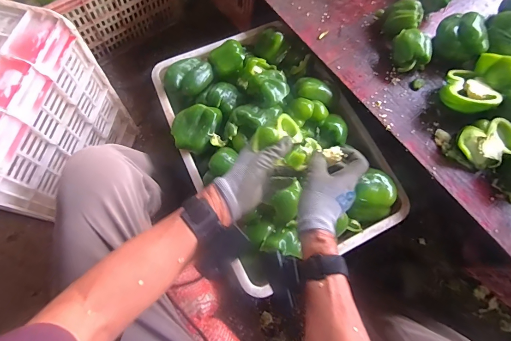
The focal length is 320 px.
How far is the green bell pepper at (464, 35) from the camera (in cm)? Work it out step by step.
Endpoints: (432, 39), (488, 39)
True size ≈ 11.5 cm
Apparent size = 488 − 432 = 56 px
Depth = focal length × true size ÷ apparent size = 320 × 11.5 ÷ 56 = 65.7 cm
